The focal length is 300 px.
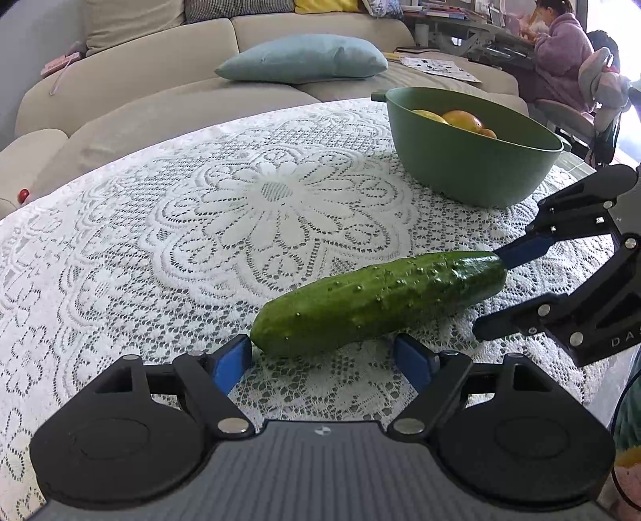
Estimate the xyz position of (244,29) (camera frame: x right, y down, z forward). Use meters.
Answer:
(-0.318, -0.974, 0.905)

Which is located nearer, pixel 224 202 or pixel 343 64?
pixel 224 202

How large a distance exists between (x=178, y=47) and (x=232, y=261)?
44.95 inches

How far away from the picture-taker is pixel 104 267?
206mm

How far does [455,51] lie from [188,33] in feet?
4.593

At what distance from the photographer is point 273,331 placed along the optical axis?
0.139m

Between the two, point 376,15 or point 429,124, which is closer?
point 429,124

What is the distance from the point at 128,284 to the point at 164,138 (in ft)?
1.192

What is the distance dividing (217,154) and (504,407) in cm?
38.8

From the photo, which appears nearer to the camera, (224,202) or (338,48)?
(224,202)

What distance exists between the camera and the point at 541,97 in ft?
3.541

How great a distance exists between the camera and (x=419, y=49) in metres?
1.171

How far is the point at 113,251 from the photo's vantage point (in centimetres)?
22.0

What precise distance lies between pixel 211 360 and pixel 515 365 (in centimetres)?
10.9

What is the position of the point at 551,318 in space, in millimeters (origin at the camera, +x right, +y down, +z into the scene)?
(111, 25, 112)

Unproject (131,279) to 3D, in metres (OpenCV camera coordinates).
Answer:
(-0.148, 0.009, 0.198)

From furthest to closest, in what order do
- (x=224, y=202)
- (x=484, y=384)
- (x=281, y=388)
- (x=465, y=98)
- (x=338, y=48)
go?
(x=338, y=48)
(x=465, y=98)
(x=224, y=202)
(x=281, y=388)
(x=484, y=384)

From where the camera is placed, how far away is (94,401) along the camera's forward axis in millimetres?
54

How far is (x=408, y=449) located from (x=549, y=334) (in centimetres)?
11.7

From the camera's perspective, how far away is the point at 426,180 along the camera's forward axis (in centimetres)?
25.8

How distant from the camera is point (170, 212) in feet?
0.846

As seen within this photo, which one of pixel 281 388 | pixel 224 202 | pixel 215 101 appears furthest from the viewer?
pixel 215 101

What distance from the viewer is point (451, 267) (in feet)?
0.500
